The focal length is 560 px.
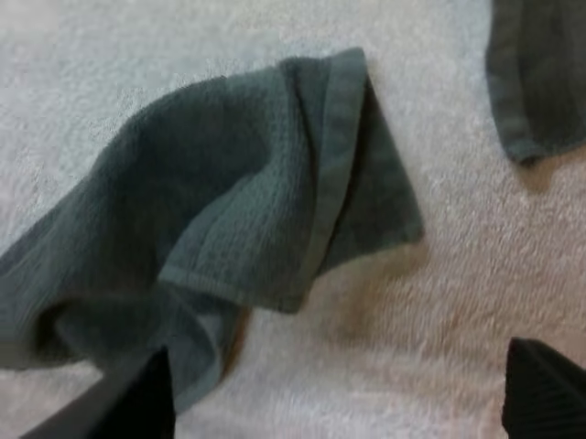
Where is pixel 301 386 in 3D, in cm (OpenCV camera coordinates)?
(0.1, 8.9, 31.2)

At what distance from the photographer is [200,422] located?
0.32 m

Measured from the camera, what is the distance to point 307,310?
12.50 inches

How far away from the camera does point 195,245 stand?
0.30 meters

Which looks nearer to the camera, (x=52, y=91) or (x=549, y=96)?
(x=549, y=96)

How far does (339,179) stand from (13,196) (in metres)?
0.21

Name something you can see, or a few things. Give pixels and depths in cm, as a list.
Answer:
- towel (229, 201): 30.5 cm

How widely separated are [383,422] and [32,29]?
33.1 cm

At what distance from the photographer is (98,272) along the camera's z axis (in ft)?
0.98

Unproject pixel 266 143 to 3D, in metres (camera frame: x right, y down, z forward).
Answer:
(-0.018, -0.046, 0.302)

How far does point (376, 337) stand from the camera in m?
0.31

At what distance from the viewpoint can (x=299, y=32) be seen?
34.5 centimetres

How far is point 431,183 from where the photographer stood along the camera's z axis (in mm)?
319

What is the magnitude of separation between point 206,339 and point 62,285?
0.08 meters

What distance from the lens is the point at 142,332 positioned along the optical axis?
0.32m

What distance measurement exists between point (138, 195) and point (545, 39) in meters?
0.24
